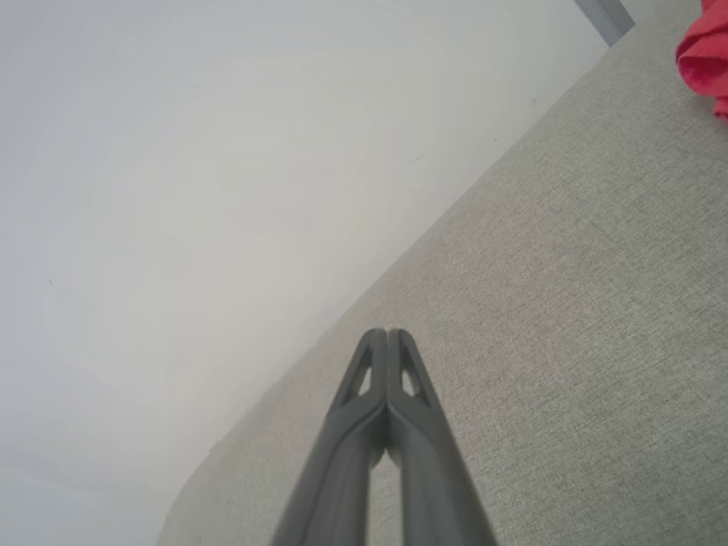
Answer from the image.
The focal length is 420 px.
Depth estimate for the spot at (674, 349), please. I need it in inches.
roughly 6.5 in

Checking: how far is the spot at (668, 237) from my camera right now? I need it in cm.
roughly 19.1 cm

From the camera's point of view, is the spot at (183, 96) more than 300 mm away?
yes

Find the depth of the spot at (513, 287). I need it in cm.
roughly 26.4 cm

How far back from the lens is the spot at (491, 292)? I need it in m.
roughly 0.278 m

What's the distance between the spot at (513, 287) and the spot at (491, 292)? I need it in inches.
roughly 0.7 in

